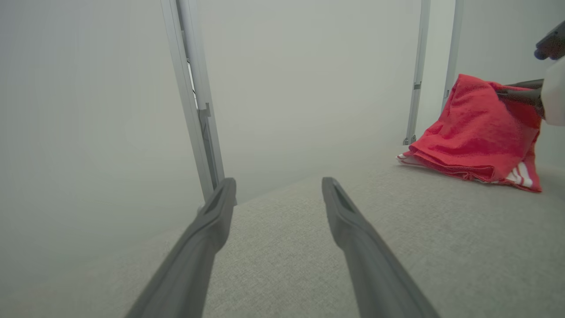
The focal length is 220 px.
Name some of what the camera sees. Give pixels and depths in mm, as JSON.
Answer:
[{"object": "garment", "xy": [472, 133], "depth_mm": 343}]

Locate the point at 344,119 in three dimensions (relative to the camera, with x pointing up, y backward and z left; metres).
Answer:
(0.188, -0.820, -0.236)

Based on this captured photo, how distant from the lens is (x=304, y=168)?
2.553 feet

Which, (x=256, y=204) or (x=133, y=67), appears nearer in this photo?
(x=256, y=204)

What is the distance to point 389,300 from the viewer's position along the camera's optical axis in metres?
0.051

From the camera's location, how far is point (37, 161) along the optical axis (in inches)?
15.13

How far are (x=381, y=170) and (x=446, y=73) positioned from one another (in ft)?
2.705

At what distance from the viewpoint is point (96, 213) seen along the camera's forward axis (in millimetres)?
459

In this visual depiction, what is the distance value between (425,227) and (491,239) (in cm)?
6.1

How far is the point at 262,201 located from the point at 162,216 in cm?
33.0

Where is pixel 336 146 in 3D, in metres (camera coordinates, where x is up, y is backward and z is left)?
(0.084, -0.835, -0.208)

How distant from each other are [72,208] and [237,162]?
0.375 m

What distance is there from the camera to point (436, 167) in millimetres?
362

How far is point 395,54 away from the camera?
88.2cm

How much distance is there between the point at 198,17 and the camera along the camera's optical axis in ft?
1.582

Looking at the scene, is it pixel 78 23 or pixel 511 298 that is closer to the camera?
pixel 511 298

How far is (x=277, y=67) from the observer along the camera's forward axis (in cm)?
62.0

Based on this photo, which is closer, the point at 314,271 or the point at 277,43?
the point at 314,271
